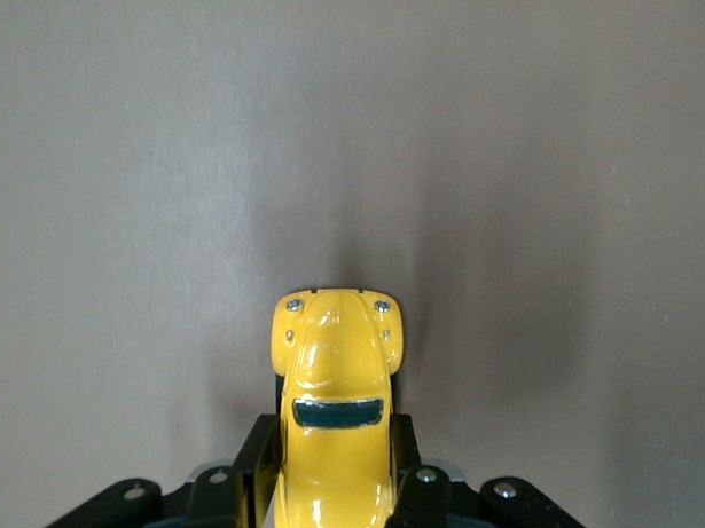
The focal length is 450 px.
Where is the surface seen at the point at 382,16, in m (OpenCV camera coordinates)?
(0.011, -0.092, 0.165)

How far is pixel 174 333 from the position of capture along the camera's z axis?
167mm

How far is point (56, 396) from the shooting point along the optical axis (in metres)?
0.167

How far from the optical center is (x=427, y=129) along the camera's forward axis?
0.168m

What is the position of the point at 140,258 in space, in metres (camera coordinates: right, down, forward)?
(-0.078, -0.002, 0.165)

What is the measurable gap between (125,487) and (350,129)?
0.432 feet

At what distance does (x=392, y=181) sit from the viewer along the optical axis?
16.8 cm

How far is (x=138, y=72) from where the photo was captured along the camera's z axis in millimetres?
161

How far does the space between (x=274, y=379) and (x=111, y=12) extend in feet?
0.478

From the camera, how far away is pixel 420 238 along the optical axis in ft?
0.557

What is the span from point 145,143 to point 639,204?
19.1 centimetres

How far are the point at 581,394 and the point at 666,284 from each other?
0.056 m

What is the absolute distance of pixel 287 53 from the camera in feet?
0.537

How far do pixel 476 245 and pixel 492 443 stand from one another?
0.264ft

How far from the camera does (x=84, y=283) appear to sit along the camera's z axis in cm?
16.5

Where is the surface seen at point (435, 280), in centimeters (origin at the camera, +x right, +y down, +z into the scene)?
(3.2, 0.6, 17.1)

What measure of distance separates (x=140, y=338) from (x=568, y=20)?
202 millimetres

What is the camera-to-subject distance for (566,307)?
175 millimetres
